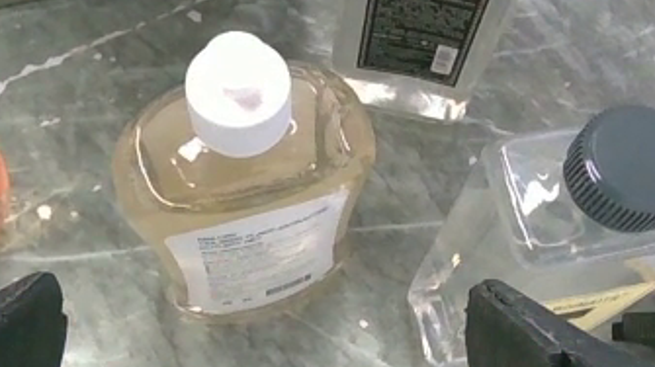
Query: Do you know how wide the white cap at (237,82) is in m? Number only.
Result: 0.029
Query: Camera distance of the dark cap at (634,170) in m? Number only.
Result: 0.212
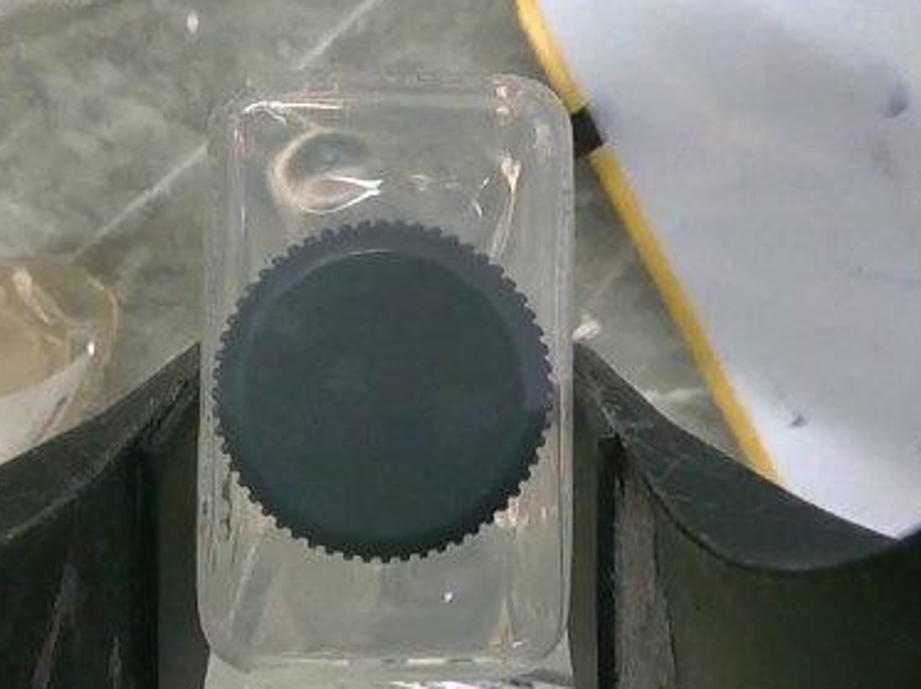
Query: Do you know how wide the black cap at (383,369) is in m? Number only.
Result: 0.035
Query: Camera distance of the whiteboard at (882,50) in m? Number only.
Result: 0.263
